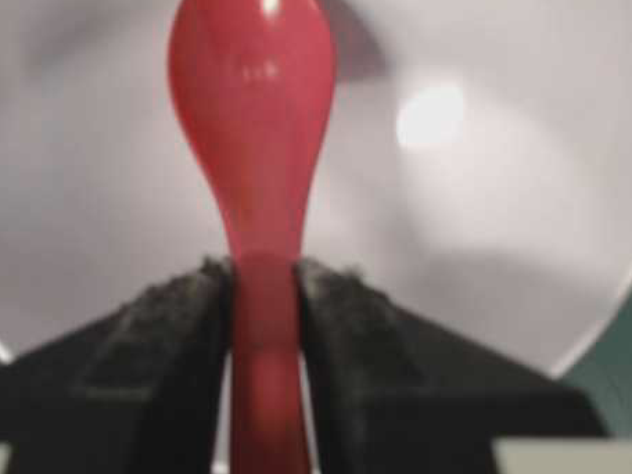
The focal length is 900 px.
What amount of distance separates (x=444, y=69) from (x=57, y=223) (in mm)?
96

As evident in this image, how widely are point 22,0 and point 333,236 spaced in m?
0.09

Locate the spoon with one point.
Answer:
(255, 79)

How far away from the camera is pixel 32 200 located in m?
0.20

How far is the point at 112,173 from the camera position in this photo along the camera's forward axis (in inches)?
8.51

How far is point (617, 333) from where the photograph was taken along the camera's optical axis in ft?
0.77

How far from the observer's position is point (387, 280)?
0.691 feet

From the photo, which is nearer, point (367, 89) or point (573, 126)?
point (573, 126)

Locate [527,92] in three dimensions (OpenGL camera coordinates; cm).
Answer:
(4.5, 3.1, -19.2)

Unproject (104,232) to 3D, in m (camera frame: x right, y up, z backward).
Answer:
(-0.050, 0.001, -0.212)

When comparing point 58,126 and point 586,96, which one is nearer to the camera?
point 586,96

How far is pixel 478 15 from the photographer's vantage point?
0.20m

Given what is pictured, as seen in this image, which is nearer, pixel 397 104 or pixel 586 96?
pixel 586 96

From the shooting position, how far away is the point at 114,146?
0.711 feet

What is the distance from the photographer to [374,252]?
216mm

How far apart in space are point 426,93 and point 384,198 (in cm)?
2.7

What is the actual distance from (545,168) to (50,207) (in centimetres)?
10.9

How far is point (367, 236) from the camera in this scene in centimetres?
21.8
